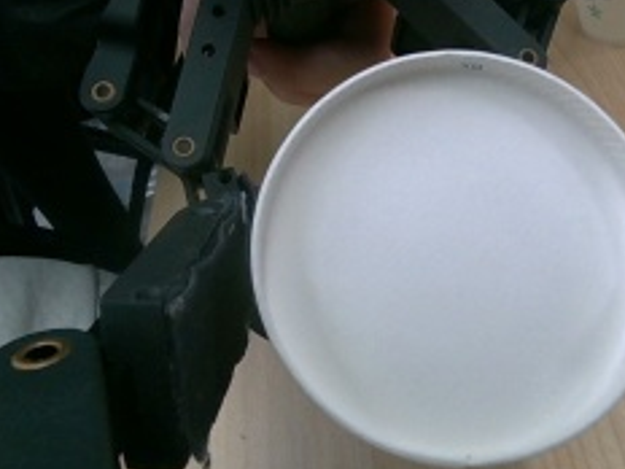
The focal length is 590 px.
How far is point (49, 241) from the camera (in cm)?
40.9
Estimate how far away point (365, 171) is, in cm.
8.0
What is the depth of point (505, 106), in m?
0.081
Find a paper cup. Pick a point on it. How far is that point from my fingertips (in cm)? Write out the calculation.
Where the fingertips would meet: at (422, 246), depth ~ 11.2 cm
Paper cup: at (462, 246), depth ~ 7.9 cm
Forward = object depth - fingertip depth = 7.9 - 11.2 = -3.3 cm
Right of the fingertips ~ 0.3 cm
Down from the fingertips ~ -0.2 cm
Total distance = sqrt(forward**2 + right**2 + down**2) = sqrt((-3.3)**2 + 0.3**2 + (-0.2)**2) = 3.3 cm
